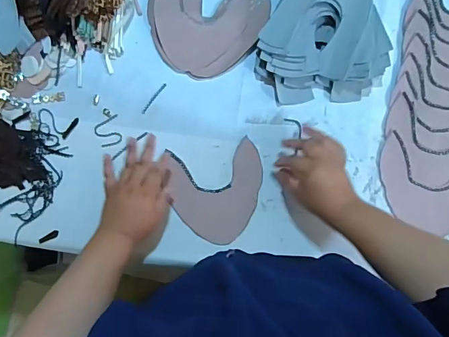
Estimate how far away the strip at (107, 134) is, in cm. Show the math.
Edges: (108, 114), (108, 147)
Real size ≈ 5.9 cm
Size in pixels = 147 − 114 = 33 px
Focal length ≈ 380 px
Distance = focal length × real size ÷ size in pixels = 380 × 5.9 ÷ 33 = 67.9 cm
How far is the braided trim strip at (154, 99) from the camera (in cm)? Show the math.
Edges: (165, 83), (141, 113)
Real size ≈ 6.7 cm
Size in pixels = √((165 − 141)² + (113 − 83)²) = 38 px
Distance = focal length × real size ÷ size in pixels = 380 × 6.7 ÷ 38 = 67.0 cm
